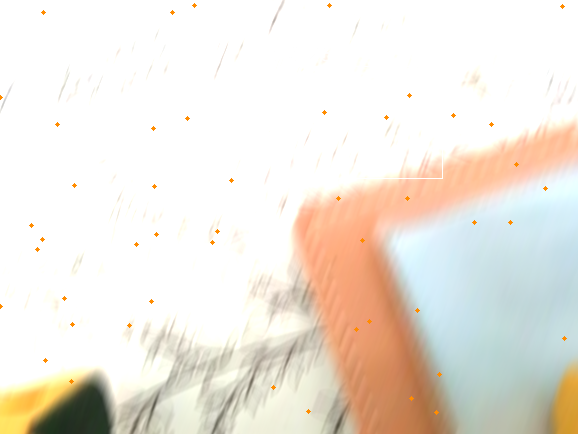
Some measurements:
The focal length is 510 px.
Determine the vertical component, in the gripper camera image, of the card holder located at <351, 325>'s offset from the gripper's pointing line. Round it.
1 cm up

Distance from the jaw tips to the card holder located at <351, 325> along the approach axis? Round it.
1 cm

